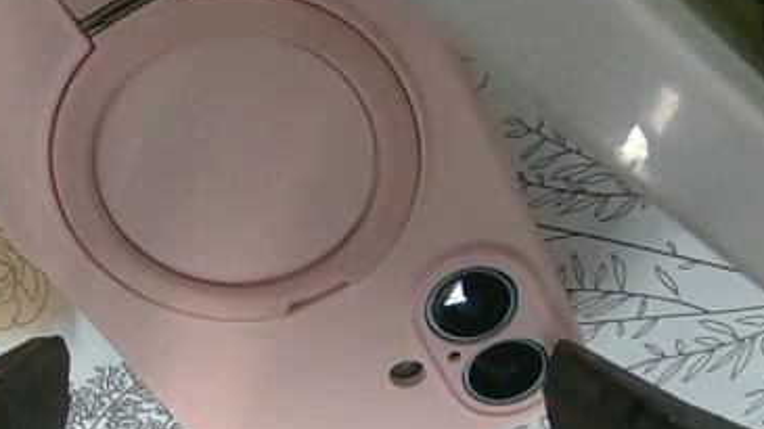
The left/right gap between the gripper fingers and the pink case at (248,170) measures 0.3 inches to the left.
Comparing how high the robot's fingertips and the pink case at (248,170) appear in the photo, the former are lower.
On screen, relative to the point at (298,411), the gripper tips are higher.
